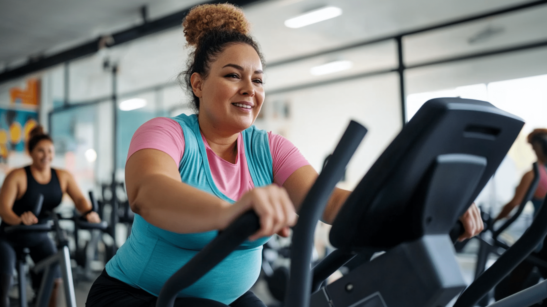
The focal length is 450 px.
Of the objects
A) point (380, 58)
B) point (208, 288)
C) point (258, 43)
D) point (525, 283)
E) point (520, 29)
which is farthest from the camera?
point (380, 58)

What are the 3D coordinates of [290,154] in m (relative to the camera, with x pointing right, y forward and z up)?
(0.05, 1.21, 0.00)

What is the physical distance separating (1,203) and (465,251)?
16.4 feet

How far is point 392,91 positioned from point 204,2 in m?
2.21

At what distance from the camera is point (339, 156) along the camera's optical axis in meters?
0.61

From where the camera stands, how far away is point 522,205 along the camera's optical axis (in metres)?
2.62

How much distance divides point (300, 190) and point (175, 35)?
5.10 m

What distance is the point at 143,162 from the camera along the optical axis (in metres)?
0.84

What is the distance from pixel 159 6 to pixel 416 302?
5.28 meters

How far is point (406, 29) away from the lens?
5.53 m

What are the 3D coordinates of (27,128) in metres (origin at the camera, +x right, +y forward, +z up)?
(-4.31, 7.88, 0.43)

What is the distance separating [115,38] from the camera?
565cm

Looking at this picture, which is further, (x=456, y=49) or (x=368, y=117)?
(x=368, y=117)

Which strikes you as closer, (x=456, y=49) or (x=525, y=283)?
(x=525, y=283)

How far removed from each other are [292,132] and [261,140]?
5318mm

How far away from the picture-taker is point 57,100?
7629 millimetres

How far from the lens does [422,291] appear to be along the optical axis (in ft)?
2.16

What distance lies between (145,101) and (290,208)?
680 cm

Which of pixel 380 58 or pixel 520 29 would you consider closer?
pixel 520 29

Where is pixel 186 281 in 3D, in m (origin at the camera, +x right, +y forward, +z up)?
(-0.13, 0.66, -0.19)

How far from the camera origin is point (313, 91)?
605 centimetres

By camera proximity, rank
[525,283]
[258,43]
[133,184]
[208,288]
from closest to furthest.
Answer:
[133,184] → [208,288] → [258,43] → [525,283]

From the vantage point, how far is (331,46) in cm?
611
